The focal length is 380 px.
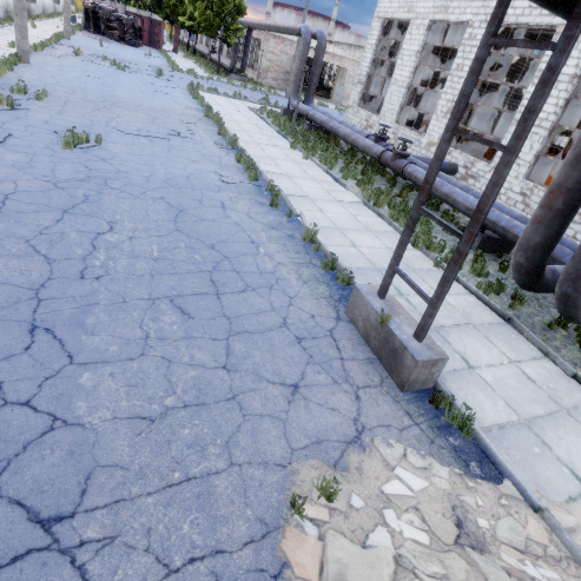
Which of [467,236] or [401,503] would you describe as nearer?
[401,503]

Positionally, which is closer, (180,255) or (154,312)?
(154,312)

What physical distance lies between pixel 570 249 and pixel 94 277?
1070cm

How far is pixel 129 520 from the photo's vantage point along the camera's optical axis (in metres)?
3.31

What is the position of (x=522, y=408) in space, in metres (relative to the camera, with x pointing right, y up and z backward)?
(3.42, -1.71, -5.53)

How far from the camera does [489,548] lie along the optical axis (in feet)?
12.0

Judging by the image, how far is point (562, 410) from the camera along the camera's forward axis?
5.70 metres

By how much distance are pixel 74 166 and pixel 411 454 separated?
9289 mm

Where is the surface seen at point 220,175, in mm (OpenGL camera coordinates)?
(-1991, 3387, -10792)

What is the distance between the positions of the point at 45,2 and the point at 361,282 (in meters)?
58.8

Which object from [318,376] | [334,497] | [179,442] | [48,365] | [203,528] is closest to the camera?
[203,528]

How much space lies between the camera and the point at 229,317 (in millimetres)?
5707

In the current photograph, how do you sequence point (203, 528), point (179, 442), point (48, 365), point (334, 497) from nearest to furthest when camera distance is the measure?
point (203, 528) < point (334, 497) < point (179, 442) < point (48, 365)

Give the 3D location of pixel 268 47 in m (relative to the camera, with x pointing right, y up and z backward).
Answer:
(-2.26, 25.14, -37.00)

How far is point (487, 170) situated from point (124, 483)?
16.5 metres

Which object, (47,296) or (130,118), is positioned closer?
(47,296)

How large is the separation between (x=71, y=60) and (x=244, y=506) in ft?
88.5

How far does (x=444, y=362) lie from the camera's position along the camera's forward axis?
5.15 metres

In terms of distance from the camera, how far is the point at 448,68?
82.2 feet

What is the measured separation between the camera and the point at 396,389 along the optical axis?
5257 mm

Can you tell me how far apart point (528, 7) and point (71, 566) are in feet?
63.9

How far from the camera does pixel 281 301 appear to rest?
637cm

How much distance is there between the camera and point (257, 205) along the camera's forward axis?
9.70 metres
